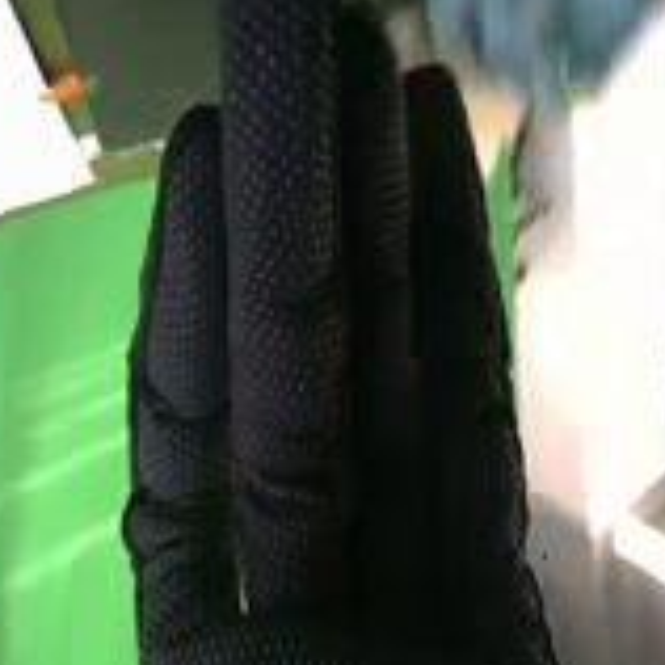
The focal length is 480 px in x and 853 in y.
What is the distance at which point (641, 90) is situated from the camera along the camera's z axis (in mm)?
2804

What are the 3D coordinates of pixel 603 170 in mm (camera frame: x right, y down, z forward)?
(1633, -548, 2814)

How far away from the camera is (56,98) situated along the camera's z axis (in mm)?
154

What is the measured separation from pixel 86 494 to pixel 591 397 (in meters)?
2.78

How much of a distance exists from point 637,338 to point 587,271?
43.5cm

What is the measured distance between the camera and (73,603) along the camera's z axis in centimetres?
116.4

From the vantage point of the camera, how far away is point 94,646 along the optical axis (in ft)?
3.90

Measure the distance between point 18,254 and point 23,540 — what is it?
1.225 ft

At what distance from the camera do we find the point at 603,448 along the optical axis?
114.25 inches

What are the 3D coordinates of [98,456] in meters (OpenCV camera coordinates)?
(-0.567, 0.170, 1.163)

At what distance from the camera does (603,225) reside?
283.3 cm

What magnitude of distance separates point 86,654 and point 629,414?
3.03m

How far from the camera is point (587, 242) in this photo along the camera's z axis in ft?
9.26

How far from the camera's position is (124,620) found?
3.989ft

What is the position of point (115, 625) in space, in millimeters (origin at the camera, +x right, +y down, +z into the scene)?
(-550, 419, 1208)

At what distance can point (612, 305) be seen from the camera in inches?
112.87
